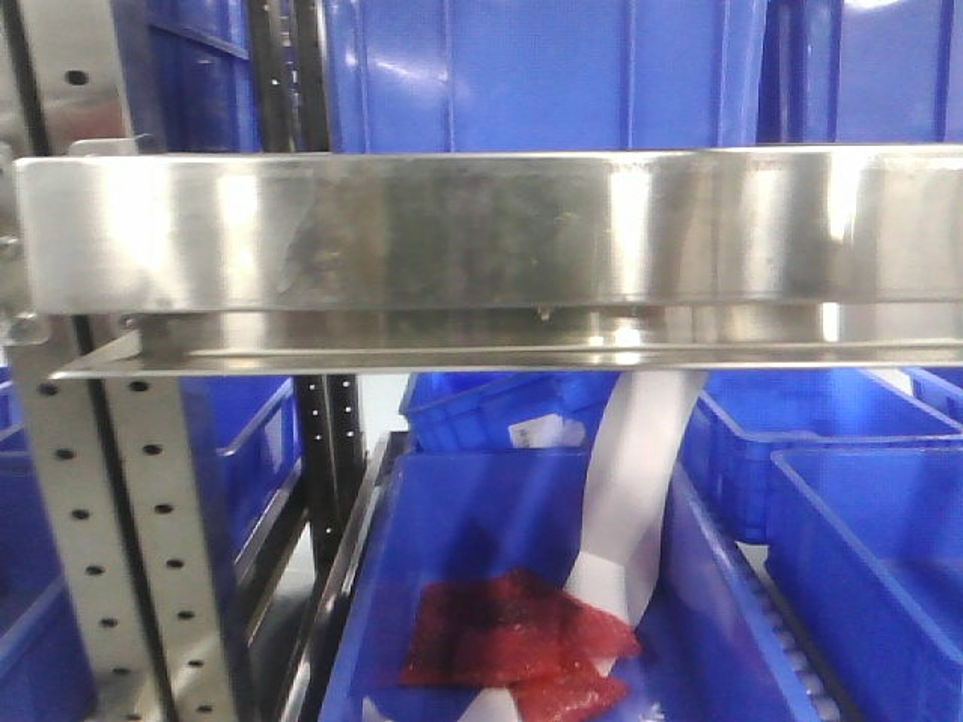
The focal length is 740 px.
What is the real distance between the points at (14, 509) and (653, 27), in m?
0.937
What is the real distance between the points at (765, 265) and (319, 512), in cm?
114.1
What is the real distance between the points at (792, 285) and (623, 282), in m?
0.076
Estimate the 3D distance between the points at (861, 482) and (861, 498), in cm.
2.4
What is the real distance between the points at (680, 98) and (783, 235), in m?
0.271
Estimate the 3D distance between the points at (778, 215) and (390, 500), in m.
0.642
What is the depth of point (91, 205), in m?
0.319
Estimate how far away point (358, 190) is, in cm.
31.7
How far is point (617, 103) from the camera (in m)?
0.555
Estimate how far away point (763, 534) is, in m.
1.041
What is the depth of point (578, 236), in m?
0.323
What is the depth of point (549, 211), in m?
0.319
